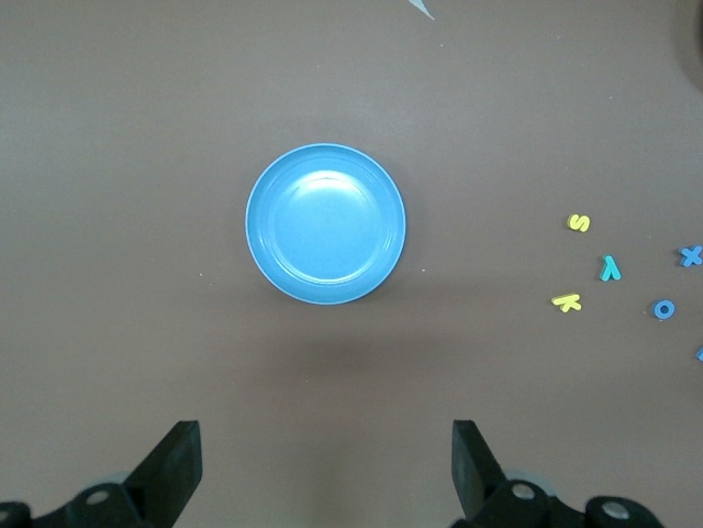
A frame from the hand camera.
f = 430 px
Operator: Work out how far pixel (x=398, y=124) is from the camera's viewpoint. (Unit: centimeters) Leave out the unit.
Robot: 52.4
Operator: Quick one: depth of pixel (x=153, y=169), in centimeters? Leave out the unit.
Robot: 54.2
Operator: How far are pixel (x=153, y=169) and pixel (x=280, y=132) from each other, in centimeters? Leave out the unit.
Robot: 17.1
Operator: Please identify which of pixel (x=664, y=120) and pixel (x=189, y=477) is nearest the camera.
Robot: pixel (x=189, y=477)
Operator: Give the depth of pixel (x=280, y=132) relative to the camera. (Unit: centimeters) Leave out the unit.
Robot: 53.0
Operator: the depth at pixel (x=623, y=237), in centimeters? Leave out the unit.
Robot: 53.7
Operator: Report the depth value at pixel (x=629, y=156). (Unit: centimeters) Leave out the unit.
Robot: 52.1
